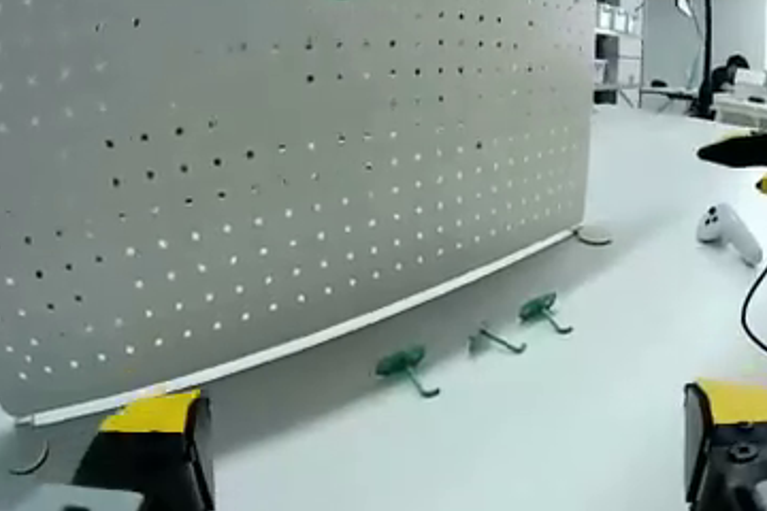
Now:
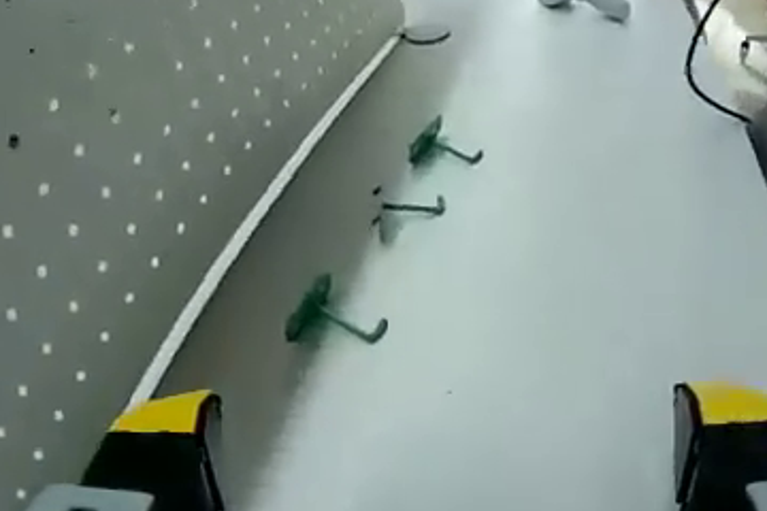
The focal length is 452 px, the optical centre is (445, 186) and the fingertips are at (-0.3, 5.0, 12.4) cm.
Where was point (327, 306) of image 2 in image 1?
[412, 368]
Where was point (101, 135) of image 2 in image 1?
[304, 210]
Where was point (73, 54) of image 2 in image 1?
[304, 159]
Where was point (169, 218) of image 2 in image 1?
[323, 280]
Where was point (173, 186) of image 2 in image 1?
[336, 264]
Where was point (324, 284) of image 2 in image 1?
[418, 353]
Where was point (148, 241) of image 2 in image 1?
[303, 284]
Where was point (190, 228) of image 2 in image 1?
[334, 294]
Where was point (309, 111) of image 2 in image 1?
[455, 267]
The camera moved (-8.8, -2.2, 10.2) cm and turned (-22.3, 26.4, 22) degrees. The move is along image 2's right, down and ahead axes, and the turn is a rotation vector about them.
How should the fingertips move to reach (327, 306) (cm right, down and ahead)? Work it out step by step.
In image 1: (412, 368)
Lens distortion: too large to triangulate
Depth by eye ≈ 24.0 cm
Right of the camera ≈ -6.5 cm
Down from the camera ≈ 6.7 cm
From the fingertips = (right, down, depth) - fingertips = (-6.5, 6.7, 24.0) - (-0.3, 5.0, 12.4) = (-6.2, 1.7, 11.6) cm
Between the fingers? no
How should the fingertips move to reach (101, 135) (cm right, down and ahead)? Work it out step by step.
In image 1: (304, 210)
Lens distortion: too large to triangulate
Depth by eye ≈ 16.6 cm
Right of the camera ≈ -16.2 cm
Down from the camera ≈ -2.4 cm
From the fingertips = (right, down, depth) - fingertips = (-16.2, -2.4, 16.6) - (-0.3, 5.0, 12.4) = (-15.9, -7.4, 4.2) cm
Between the fingers? no
